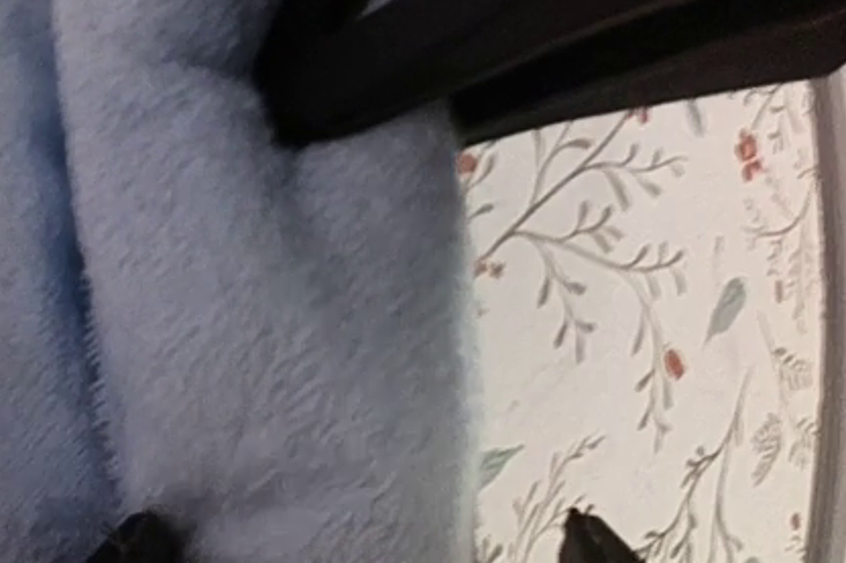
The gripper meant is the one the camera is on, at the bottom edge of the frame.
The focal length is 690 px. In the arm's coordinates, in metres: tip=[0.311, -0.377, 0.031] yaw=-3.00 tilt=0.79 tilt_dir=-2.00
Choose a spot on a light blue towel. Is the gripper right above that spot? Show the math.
Light blue towel: pixel (39, 297)
Going straight down, the gripper lands at: (356, 547)
Offset right in the image ≈ -0.045 m
Offset up in the image ≈ 0.038 m
Image right, in the arm's axes = (cos(yaw), sin(yaw)) = (cos(-3.00), sin(-3.00)) = (-0.990, -0.141)
Image up, in the arm's axes = (-sin(yaw), cos(yaw)) = (0.141, -0.990)
Move = offset right × image right + offset up × image up = -0.045 × (-0.990, -0.141) + 0.038 × (0.141, -0.990) = (0.050, -0.031) m
New position = tip + move = (0.311, -0.377) + (0.050, -0.031) = (0.361, -0.408) m
Distance to move = √(0.050² + (-0.031)²) = 0.059 m
Lined up (within 0.02 m)? 0.059 ≥ 0.02, so no
